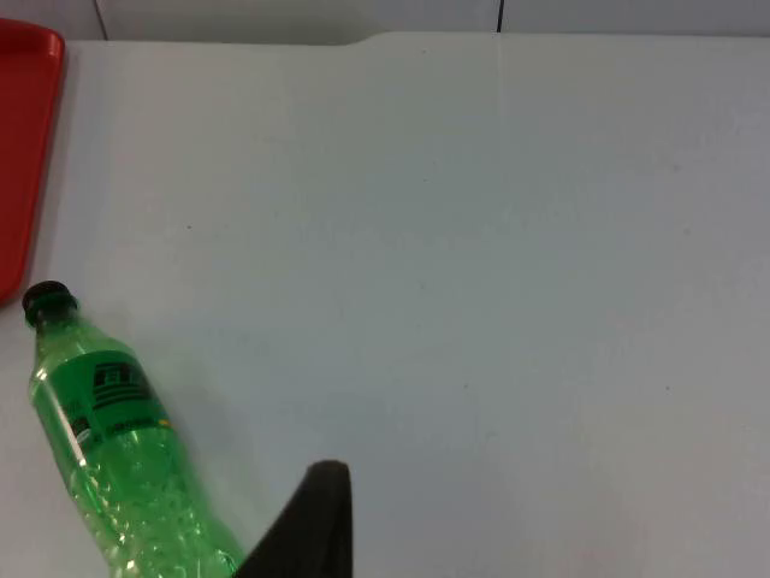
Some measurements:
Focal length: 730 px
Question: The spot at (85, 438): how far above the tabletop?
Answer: around 5.7 cm

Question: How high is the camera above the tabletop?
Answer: around 38.6 cm

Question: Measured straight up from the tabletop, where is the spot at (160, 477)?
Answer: around 4.3 cm

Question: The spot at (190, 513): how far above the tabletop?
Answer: around 2.9 cm

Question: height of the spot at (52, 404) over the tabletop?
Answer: around 5.4 cm

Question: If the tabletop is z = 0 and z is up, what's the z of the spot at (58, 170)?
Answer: around 0.0 cm

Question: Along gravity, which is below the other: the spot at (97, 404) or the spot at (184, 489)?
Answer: the spot at (184, 489)

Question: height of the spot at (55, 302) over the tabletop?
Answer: around 4.2 cm

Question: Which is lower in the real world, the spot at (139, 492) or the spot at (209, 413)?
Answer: the spot at (209, 413)

